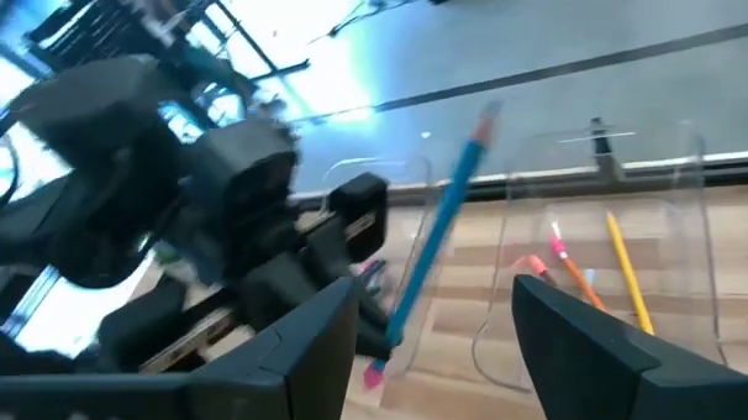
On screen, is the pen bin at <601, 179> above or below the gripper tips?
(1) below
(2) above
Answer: 2
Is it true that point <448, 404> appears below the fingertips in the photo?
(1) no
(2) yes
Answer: 2
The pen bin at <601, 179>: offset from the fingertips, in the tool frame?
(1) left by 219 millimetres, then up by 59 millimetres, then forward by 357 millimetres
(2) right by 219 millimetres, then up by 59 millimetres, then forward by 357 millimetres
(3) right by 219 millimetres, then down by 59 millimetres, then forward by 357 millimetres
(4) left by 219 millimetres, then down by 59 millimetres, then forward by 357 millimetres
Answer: 3
